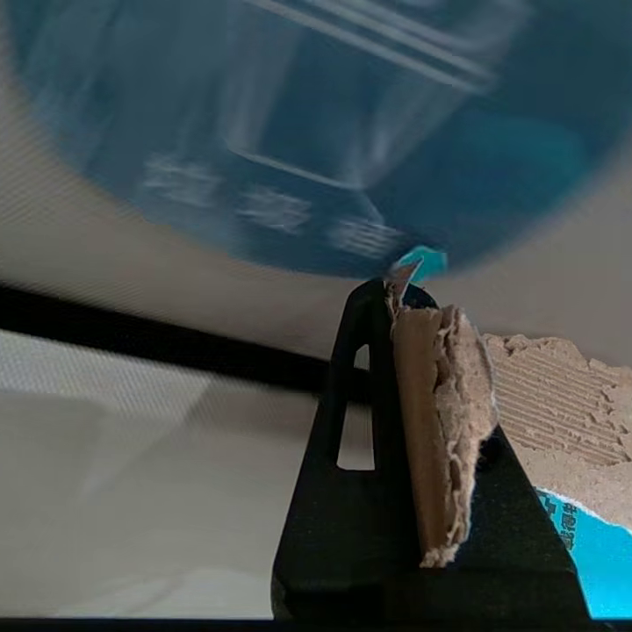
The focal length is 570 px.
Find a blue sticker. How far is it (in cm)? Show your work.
Position in the image: (333, 132)
Endpoints: (53, 138), (623, 138)
Size in pixels = 623 - 53 = 570 px
Actual size: about 9.1 cm
Distance = focal length * actual size / size in pixels = 570 * 9.1 / 570 = 9.1 cm
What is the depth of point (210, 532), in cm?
26.3
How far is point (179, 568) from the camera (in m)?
0.312
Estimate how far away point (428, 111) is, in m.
0.086
